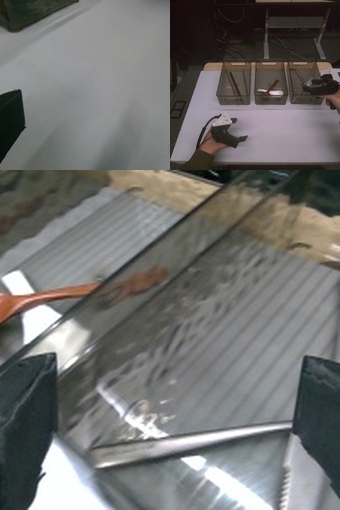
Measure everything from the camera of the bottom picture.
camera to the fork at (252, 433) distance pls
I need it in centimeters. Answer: 21.1 centimeters, roughly.
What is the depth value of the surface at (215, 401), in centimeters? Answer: Roughly 22.7 centimeters.
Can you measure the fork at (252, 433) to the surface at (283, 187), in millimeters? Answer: Around 157 millimeters, point to point.
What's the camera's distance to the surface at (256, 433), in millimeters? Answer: Maybe 212 millimeters.
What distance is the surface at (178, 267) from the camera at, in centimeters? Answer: It's 23.9 centimeters away.
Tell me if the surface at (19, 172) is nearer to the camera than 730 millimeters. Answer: yes
